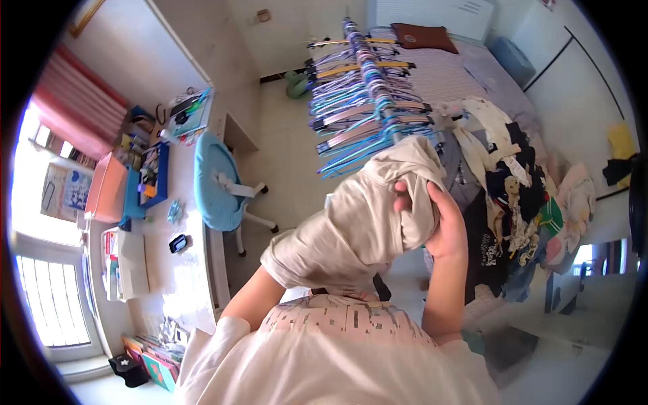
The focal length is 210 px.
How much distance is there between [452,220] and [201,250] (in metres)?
0.809

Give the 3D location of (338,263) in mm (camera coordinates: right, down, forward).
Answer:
(13, 89, 303)

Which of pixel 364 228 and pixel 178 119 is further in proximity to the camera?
pixel 178 119

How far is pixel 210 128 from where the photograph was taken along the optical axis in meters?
0.781

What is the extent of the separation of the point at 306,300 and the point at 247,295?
116 mm

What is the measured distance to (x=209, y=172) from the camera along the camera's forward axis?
66.0 cm

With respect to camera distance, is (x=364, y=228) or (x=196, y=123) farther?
(x=196, y=123)

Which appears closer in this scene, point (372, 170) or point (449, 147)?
point (372, 170)

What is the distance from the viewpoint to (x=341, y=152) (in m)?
0.606

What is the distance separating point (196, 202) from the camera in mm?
604

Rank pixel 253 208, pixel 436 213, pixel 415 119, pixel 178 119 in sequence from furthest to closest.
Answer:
pixel 253 208 > pixel 178 119 > pixel 415 119 > pixel 436 213

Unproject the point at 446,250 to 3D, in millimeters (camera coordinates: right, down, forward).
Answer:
(168, 65, 258)

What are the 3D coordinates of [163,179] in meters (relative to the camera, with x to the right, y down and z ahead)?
(-0.779, -0.118, 0.737)

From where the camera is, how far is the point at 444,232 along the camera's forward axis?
0.833ft

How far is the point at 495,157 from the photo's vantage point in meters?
0.661

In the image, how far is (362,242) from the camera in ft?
0.948

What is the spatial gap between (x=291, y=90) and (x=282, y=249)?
4.930 ft

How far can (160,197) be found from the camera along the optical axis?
2.360 feet

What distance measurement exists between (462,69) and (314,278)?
1.496 meters

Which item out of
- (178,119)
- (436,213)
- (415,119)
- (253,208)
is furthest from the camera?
(253,208)

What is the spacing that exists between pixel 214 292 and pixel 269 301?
53.0cm

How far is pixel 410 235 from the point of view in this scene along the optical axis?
0.898 feet

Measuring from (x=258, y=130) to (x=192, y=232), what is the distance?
980 mm
